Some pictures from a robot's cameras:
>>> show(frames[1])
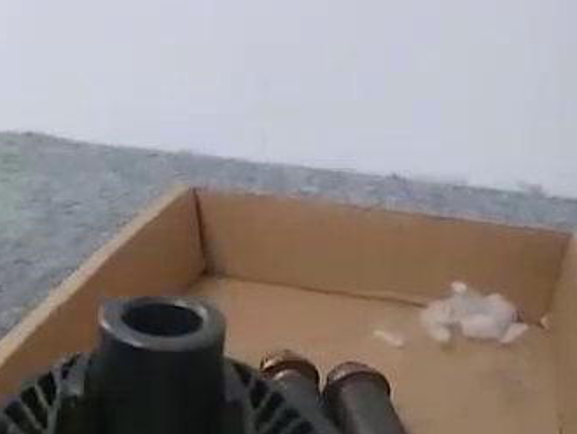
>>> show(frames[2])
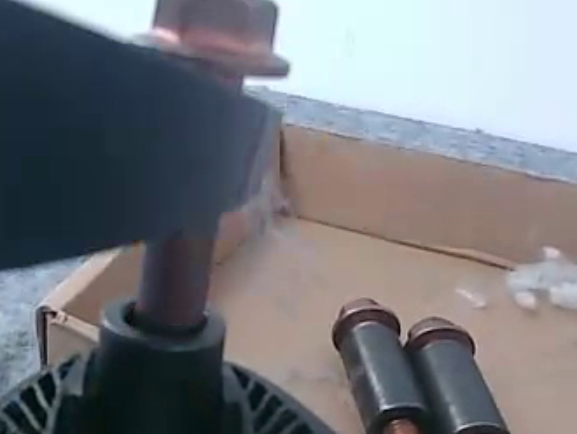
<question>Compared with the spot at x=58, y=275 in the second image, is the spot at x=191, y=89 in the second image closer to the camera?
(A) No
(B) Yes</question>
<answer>B</answer>
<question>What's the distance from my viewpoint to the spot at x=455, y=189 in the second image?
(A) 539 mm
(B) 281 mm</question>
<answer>B</answer>
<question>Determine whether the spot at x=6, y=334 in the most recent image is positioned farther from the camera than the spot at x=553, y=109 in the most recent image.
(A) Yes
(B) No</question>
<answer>B</answer>
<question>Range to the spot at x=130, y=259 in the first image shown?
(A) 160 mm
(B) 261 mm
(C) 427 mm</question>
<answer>B</answer>
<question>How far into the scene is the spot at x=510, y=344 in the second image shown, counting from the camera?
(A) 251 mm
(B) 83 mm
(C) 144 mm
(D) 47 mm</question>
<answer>A</answer>
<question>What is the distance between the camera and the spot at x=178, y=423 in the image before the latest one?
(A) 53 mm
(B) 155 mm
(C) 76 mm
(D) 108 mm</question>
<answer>D</answer>
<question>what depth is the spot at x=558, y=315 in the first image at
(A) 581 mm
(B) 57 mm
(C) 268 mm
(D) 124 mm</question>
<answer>C</answer>
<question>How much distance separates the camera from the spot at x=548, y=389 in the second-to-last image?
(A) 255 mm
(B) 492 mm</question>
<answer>A</answer>
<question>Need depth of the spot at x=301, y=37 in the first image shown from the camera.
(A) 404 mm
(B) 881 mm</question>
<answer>A</answer>
